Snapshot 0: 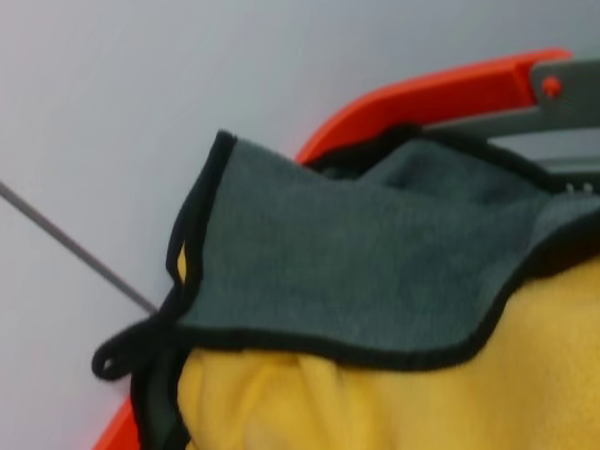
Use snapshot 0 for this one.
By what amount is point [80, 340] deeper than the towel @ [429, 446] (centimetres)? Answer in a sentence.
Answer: How much farther point [80, 340] is than the towel @ [429, 446] from the camera: 8.0 cm.
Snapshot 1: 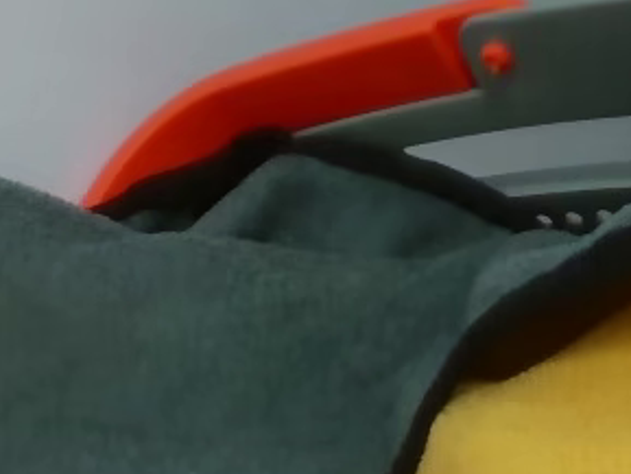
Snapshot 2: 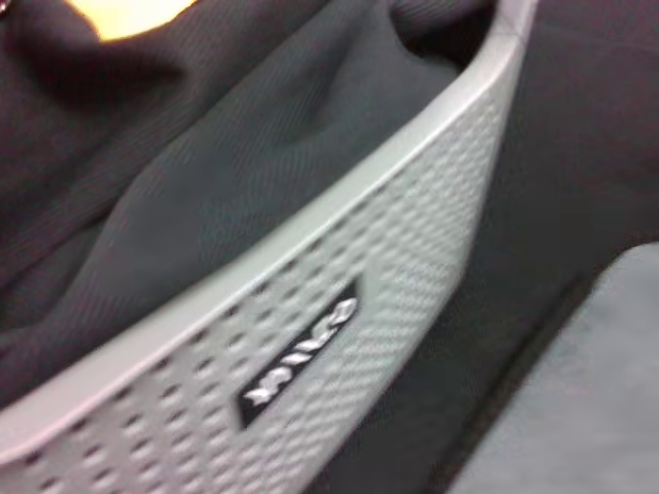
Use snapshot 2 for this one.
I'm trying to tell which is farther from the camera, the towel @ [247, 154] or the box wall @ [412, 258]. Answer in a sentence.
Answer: Between the towel @ [247, 154] and the box wall @ [412, 258], the greater distance from the camera belongs to the box wall.
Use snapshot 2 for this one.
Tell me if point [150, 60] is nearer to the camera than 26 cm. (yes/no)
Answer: yes
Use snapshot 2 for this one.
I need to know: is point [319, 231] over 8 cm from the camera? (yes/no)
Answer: yes
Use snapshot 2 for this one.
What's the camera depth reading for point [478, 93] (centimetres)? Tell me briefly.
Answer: The distance from the camera to point [478, 93] is 19.0 cm.
